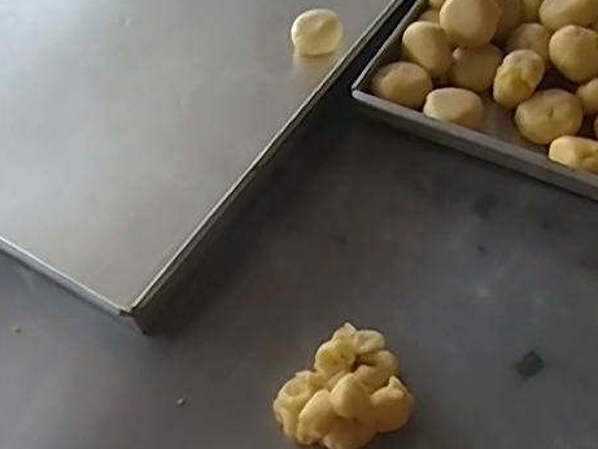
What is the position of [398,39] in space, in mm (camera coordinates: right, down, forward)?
(75, -139, 553)

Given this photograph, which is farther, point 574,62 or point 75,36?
point 75,36

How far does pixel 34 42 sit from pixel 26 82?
0.043 m

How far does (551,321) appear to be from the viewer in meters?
0.436

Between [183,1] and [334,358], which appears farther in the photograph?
[183,1]

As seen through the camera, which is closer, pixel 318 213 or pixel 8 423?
pixel 8 423

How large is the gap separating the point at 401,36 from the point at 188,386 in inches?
11.76

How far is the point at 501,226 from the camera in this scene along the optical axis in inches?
18.81

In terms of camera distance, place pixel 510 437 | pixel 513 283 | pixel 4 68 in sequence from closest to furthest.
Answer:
pixel 510 437, pixel 513 283, pixel 4 68

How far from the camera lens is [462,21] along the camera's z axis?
53.3 centimetres

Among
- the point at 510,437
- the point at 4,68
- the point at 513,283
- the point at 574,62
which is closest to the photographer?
the point at 510,437

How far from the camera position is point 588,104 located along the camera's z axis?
0.501 meters

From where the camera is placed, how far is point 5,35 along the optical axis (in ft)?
2.059

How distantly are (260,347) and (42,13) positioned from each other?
0.382 metres

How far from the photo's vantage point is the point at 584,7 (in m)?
0.525

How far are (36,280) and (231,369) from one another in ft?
0.486

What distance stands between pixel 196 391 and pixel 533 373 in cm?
19.1

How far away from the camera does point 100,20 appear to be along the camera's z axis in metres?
0.628

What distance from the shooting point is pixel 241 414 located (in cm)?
41.6

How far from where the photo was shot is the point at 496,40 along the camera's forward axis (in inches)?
21.49

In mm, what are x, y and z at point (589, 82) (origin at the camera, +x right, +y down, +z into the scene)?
(198, -97, 501)

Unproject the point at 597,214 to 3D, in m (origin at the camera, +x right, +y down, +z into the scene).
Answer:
(0.189, -0.006, 0.467)
